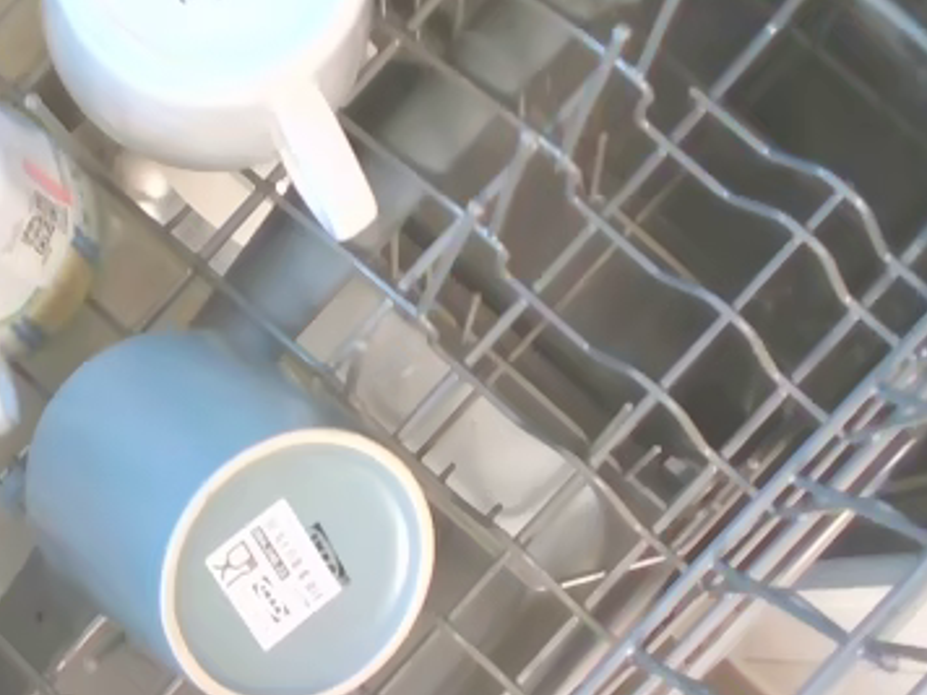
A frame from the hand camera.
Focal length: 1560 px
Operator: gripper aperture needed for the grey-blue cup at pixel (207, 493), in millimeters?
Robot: 75 mm
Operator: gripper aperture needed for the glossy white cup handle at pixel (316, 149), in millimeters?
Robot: 18 mm
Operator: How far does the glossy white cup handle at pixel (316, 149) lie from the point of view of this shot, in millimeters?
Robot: 421 mm
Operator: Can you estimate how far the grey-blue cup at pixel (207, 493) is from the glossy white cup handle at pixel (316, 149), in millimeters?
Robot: 112 mm
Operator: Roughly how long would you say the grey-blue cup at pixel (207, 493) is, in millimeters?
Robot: 114 mm
